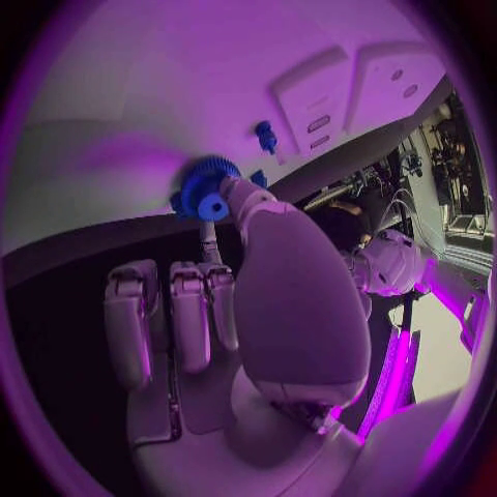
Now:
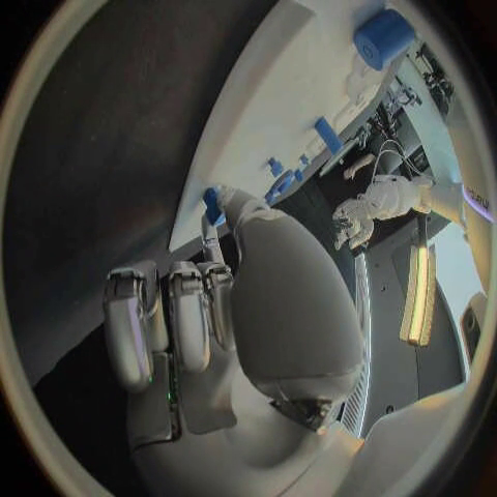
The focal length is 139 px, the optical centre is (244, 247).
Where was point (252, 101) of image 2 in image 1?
out of view
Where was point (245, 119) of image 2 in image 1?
out of view
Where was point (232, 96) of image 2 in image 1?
out of view
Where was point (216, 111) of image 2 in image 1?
out of view
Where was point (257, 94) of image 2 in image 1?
out of view
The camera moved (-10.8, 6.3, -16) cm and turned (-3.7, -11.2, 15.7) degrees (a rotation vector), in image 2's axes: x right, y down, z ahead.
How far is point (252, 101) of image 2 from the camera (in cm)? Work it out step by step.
Match in image 1: out of view, so can't triangulate
Depth by eye ≈ 5.9 cm
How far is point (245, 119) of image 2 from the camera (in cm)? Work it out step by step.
Match in image 1: out of view, so can't triangulate
Depth by eye ≈ 6.8 cm
